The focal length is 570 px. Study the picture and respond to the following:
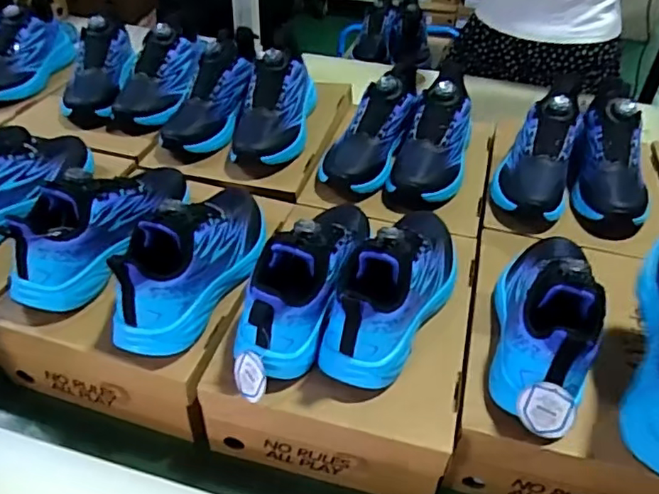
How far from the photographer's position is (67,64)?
109.6 cm

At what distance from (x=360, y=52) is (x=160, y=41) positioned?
608 mm

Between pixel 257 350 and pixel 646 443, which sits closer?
pixel 646 443

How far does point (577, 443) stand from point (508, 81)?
2.821 ft

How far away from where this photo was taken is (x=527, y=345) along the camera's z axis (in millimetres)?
507

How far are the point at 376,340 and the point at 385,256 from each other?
78 mm

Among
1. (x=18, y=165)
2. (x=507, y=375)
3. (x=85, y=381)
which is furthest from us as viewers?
(x=18, y=165)

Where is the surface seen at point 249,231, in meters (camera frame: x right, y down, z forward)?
(-0.095, -0.018, 0.679)

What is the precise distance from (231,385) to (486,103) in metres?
0.768

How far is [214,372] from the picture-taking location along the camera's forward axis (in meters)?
0.568

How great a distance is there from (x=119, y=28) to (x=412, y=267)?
2.391ft

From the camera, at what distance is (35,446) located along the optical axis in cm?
56.8

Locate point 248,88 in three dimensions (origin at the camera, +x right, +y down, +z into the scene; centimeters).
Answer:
(-12.3, -24.3, 86.9)

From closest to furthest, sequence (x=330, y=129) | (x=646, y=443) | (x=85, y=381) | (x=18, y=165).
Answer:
(x=646, y=443) → (x=85, y=381) → (x=18, y=165) → (x=330, y=129)

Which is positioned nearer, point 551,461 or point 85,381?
point 551,461

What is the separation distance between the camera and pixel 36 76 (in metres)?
1.017

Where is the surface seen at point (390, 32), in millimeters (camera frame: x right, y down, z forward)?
(155, -547, 1446)

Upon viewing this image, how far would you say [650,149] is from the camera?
90.6 centimetres

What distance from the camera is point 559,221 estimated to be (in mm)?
769

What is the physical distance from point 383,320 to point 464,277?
0.207 metres

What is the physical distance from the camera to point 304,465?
596 millimetres

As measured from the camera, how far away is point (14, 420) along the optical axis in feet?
2.198

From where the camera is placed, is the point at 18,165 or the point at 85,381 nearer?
the point at 85,381
